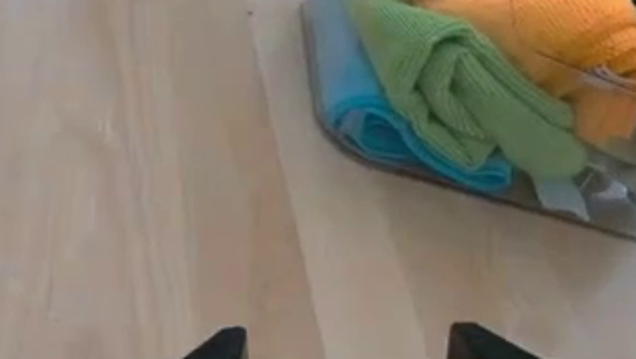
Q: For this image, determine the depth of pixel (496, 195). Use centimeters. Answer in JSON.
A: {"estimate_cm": 34.2}
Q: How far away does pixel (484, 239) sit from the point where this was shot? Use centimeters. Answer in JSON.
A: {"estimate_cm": 31.9}
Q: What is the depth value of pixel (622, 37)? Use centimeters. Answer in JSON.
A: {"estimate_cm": 27.1}
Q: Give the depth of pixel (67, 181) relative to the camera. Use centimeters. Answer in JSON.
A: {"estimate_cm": 22.9}
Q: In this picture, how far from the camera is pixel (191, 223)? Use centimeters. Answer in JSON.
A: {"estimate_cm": 24.2}
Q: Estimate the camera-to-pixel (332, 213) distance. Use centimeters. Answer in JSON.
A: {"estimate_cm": 28.2}
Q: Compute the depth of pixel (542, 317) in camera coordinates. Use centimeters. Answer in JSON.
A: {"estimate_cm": 29.7}
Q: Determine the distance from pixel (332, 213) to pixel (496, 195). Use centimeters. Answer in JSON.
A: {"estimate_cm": 10.5}
